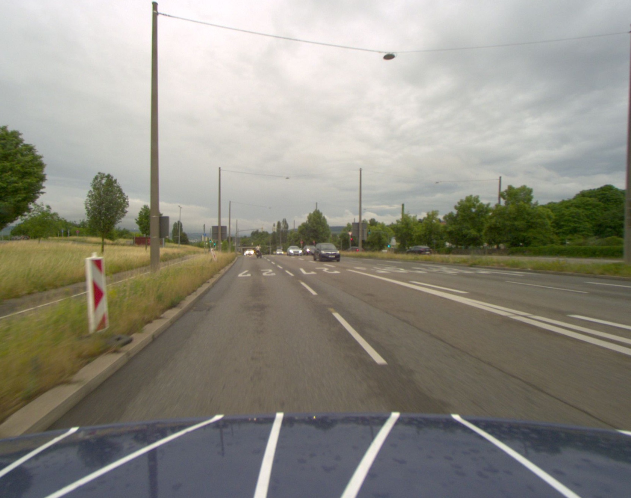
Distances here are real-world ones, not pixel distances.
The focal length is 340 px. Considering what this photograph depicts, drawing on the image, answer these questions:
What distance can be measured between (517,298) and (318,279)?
24.5 ft

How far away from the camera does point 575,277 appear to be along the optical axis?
60.4 feet

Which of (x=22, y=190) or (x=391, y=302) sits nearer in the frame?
(x=391, y=302)

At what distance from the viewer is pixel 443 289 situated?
40.2ft

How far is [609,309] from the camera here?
9.15 metres

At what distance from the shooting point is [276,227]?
78.9m

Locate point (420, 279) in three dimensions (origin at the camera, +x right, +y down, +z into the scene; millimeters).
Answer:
(4422, 1321, 15345)

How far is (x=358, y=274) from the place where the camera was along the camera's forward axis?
17901 millimetres

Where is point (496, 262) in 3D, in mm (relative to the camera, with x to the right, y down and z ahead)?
(11918, 908, 24317)

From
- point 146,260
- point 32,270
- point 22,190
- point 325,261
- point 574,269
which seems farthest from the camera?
point 325,261

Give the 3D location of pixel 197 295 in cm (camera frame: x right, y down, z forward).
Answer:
(-356, 140, 994)

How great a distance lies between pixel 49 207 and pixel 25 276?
1635 inches

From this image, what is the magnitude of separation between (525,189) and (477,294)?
45440 millimetres

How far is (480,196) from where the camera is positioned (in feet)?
195

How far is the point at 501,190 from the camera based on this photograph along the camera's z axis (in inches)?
2072

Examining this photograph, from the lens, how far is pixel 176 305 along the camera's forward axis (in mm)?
7481

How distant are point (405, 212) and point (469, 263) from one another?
187ft

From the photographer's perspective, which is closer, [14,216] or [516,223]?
[14,216]

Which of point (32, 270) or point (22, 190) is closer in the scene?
point (32, 270)

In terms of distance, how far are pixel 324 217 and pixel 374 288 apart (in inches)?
2423

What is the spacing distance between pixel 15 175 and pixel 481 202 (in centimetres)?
6035

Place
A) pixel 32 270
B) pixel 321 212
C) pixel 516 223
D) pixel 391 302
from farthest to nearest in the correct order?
1. pixel 321 212
2. pixel 516 223
3. pixel 32 270
4. pixel 391 302

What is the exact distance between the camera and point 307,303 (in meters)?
9.30
